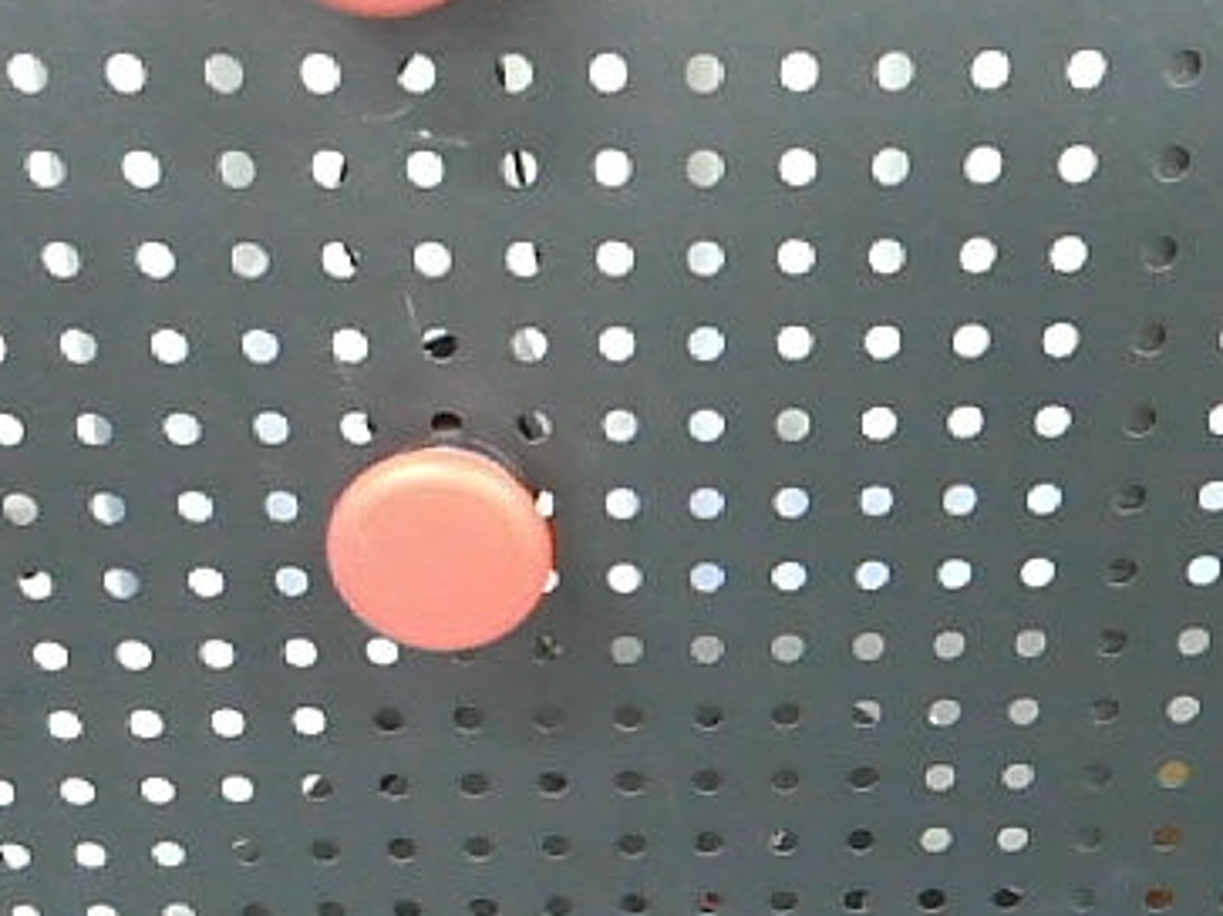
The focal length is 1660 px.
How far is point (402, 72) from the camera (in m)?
0.27
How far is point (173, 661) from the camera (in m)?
0.32
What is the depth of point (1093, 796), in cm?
34.0
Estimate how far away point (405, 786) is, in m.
0.34
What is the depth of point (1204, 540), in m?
0.32
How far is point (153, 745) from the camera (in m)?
0.33
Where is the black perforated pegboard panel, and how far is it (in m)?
(1042, 324), 0.294 m
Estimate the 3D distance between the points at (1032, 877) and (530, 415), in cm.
14.5
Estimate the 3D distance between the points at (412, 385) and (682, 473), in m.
0.05
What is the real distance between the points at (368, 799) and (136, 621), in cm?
5.8
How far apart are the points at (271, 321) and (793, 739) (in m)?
0.13
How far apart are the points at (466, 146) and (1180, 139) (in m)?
0.12
